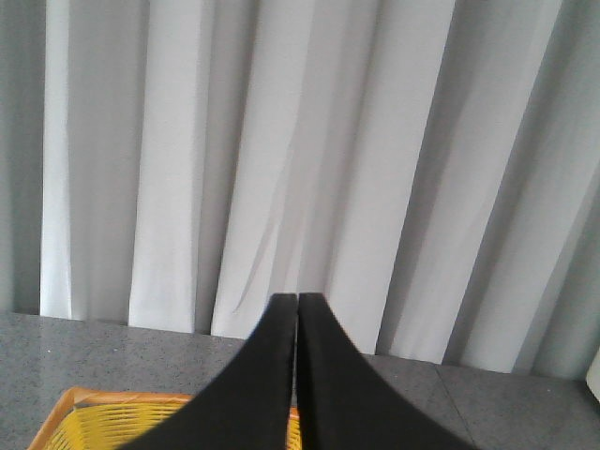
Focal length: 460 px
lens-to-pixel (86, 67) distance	61.0 centimetres
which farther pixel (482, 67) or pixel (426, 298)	Pixel (426, 298)
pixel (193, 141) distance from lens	62.8 centimetres
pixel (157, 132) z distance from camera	63.4 centimetres
